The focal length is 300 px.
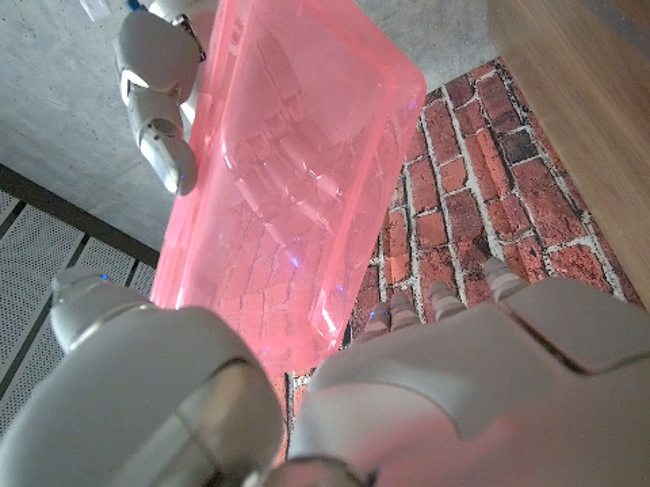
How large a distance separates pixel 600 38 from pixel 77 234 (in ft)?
5.474

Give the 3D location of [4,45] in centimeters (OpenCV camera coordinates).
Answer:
(-83.5, -48.0, 92.3)

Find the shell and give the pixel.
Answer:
(290, 149)

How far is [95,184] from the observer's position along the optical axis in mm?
1274

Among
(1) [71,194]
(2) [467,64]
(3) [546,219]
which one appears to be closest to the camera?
(3) [546,219]

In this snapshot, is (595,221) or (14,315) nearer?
(595,221)

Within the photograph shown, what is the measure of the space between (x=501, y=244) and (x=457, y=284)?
0.340 feet

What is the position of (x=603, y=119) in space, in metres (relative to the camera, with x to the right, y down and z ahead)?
(0.333, -0.137, 0.326)

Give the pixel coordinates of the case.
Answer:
(290, 190)

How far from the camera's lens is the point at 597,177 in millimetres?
370

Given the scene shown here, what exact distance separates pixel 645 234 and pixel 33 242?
5.485 feet

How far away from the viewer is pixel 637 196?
0.296m

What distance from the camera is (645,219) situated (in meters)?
0.290

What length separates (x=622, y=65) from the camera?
271 mm

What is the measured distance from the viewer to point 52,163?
1.207m

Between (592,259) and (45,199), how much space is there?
1.701m

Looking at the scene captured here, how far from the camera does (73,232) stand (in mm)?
1346

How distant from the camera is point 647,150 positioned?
262 millimetres

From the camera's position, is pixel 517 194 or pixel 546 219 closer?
pixel 546 219
